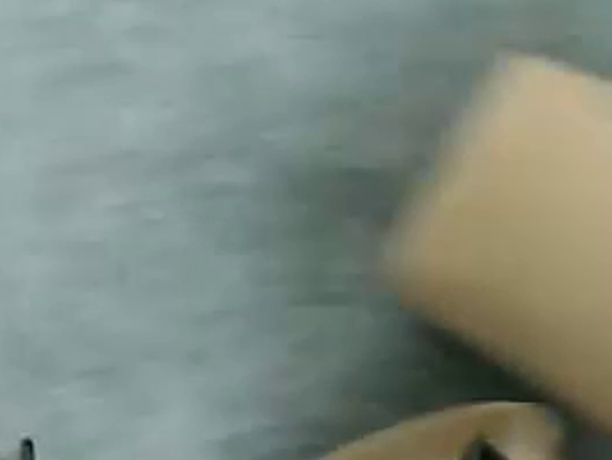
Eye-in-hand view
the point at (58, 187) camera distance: 23.0 cm
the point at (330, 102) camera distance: 23.6 cm
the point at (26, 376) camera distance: 22.5 cm
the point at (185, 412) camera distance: 22.6 cm
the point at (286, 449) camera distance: 22.5 cm
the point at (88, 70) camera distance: 23.4 cm
